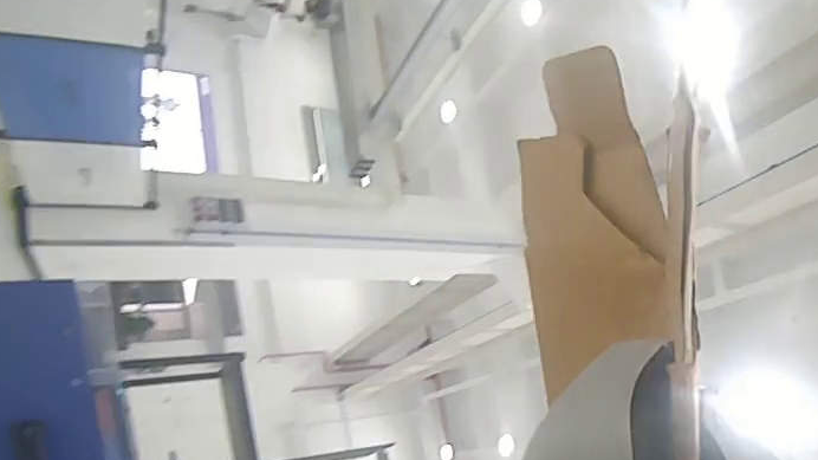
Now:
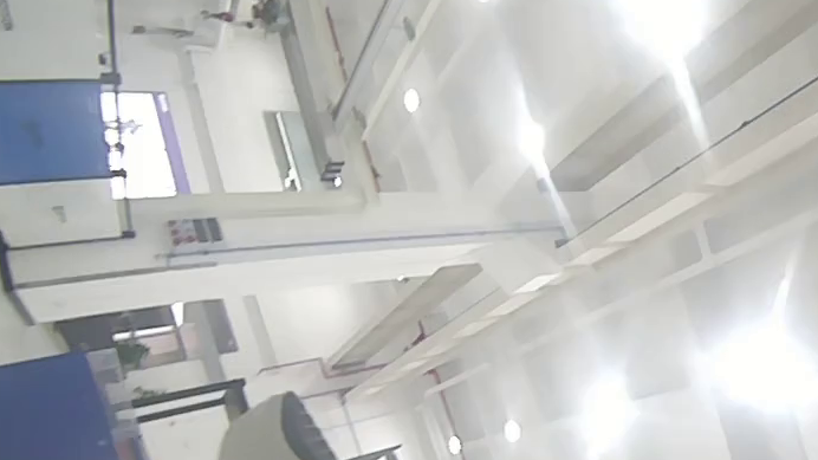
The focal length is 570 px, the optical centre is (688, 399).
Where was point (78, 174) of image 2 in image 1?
[109, 140]
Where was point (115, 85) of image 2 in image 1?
[158, 58]
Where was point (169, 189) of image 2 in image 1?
[198, 167]
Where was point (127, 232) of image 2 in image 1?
[149, 203]
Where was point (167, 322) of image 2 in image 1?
[177, 298]
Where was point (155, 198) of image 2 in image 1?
[182, 173]
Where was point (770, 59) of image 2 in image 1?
[802, 109]
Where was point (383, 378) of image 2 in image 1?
[384, 379]
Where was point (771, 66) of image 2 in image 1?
[802, 116]
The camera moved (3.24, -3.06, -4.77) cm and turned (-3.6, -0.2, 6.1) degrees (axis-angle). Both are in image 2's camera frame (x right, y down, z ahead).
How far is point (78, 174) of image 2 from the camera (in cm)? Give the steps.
Same point in image 1: (109, 140)
Lens distortion: too large to triangulate
Depth ≈ 399.8 cm
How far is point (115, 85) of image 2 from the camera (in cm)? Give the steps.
Same point in image 1: (158, 58)
Lens distortion: too large to triangulate
Depth ≈ 348.1 cm
